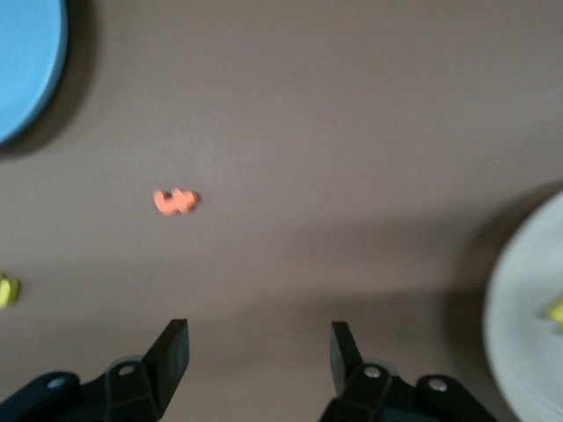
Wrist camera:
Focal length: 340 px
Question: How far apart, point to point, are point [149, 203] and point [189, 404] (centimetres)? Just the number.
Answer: 16.4

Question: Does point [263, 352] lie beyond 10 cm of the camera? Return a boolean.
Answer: True

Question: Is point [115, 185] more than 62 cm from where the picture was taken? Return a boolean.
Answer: False

